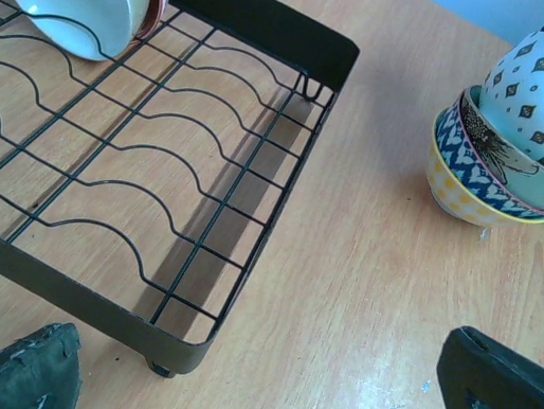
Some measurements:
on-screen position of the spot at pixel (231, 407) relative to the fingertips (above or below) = below
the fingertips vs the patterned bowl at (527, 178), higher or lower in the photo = lower
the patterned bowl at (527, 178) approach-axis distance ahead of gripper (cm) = 18.7
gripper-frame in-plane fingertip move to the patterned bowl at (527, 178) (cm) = 17.8 to the right / 3.4 down
